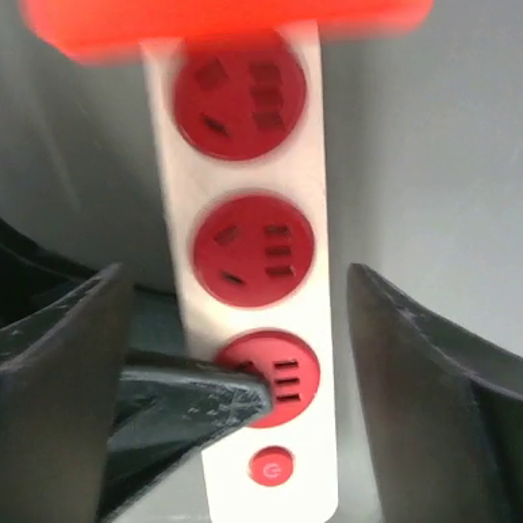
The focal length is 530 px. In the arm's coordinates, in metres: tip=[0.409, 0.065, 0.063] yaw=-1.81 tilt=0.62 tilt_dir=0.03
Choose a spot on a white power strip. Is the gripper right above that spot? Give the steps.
White power strip: at (299, 461)
Where the gripper would land: (244, 265)
Error right in the image: about 0.019 m
Error up in the image: about -0.077 m
Image right, in the arm's axes = (cos(yaw), sin(yaw)) = (cos(-1.81), sin(-1.81)) = (-0.237, -0.972)
Image up, in the arm's axes = (-sin(yaw), cos(yaw)) = (0.972, -0.237)
Move = error right * image right + error up * image up = 0.019 * (-0.237, -0.972) + (-0.077) * (0.972, -0.237) = (-0.079, 0.000) m
Target = tip + move = (0.409, 0.065) + (-0.079, 0.000) = (0.330, 0.065) m
Length of the move = sqrt((-0.079)^2 + 0.000^2) = 0.079 m
Lined up (within 0.02 m)? 0.079 >= 0.02, so no
